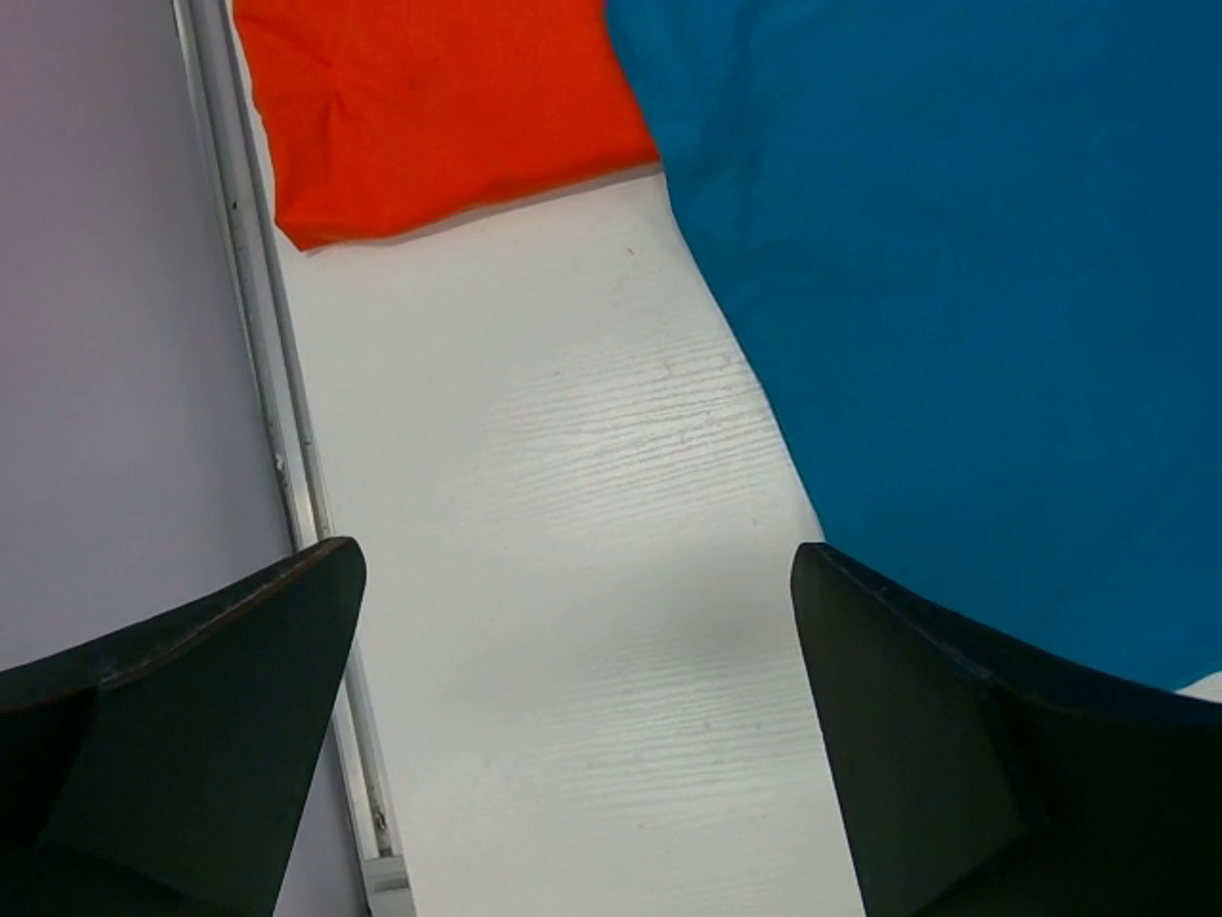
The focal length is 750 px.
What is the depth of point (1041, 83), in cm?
35.2
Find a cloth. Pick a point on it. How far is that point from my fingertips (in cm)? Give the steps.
Where the fingertips would meet: at (575, 556), depth ≈ 14.9 cm
Cloth: at (413, 113), depth ≈ 38.5 cm
Forward = object depth − fingertip depth = 38.5 − 14.9 = 23.6 cm
Right of the fingertips ≈ -9.3 cm
Down from the fingertips ≈ -20.3 cm
Total distance = √(forward² + right² + down²) = √(23.6² + (-9.3)² + (-20.3)²) = 32.5 cm
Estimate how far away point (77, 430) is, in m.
0.329
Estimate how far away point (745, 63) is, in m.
0.369
